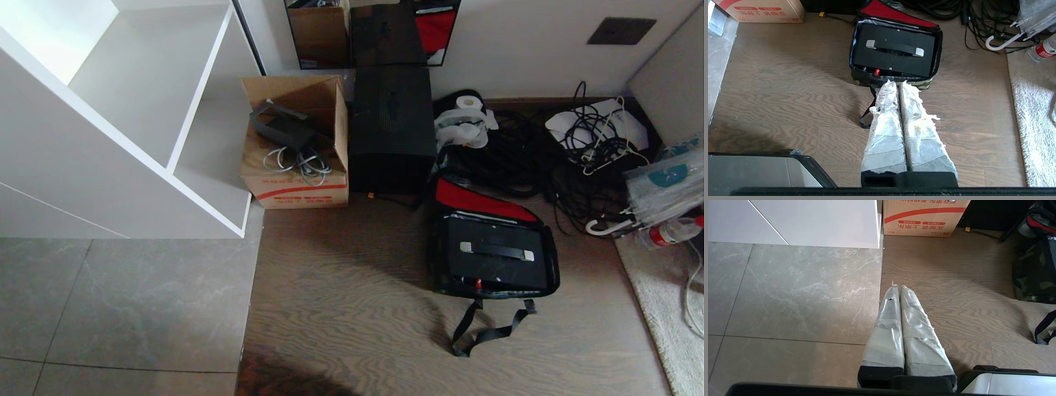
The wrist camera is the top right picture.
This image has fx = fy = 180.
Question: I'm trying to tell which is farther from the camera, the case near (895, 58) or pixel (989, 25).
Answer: Farther: pixel (989, 25)

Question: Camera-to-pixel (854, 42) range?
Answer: Depth: 0.602 meters.

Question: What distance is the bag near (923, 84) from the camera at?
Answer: 0.605 meters or so.

